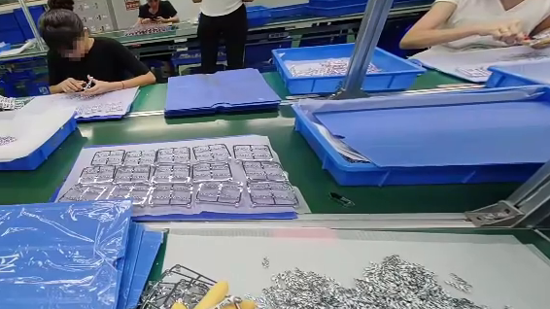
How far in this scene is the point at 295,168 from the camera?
80.7 centimetres

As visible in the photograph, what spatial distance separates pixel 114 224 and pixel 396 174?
518 millimetres

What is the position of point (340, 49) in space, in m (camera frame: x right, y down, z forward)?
(0.268, -0.669, 1.783)

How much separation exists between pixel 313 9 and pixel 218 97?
2369mm

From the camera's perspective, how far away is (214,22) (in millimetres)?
2423

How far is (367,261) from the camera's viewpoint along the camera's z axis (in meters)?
0.522

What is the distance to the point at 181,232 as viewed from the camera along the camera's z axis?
1.675 ft

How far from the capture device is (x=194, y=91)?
3.770 feet

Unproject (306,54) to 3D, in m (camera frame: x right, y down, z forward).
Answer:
(0.111, -0.615, 1.644)

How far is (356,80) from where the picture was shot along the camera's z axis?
1.094 m

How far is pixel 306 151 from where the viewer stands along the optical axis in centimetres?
87.0

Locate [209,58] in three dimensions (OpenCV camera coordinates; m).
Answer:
(-0.542, -1.073, 2.638)

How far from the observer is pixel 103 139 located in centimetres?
333.6

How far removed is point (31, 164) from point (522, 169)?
3.336 feet

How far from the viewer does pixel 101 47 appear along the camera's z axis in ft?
3.822
